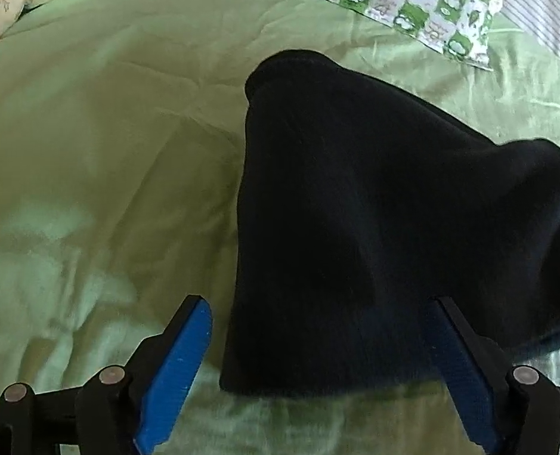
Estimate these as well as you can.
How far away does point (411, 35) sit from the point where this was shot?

0.386 meters

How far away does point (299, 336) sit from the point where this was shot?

0.124 meters

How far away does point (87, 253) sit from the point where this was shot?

0.164 meters

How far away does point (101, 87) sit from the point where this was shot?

0.227 meters

